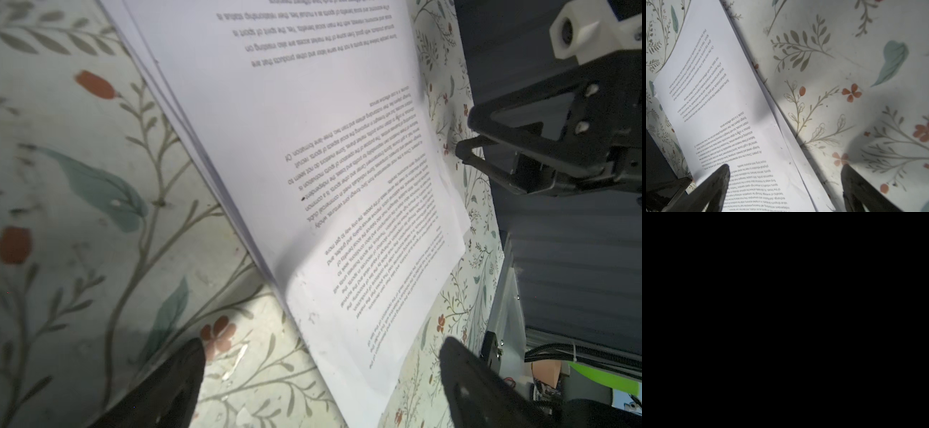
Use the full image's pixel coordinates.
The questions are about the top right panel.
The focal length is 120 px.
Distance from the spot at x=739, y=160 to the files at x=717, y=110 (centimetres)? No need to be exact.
about 7 cm
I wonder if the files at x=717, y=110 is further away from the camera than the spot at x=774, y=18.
yes
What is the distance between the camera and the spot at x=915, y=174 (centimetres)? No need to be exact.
about 9 cm
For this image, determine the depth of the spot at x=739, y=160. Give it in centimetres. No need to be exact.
about 16 cm
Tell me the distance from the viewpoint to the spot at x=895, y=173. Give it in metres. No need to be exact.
about 0.09 m
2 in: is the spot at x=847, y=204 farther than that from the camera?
yes
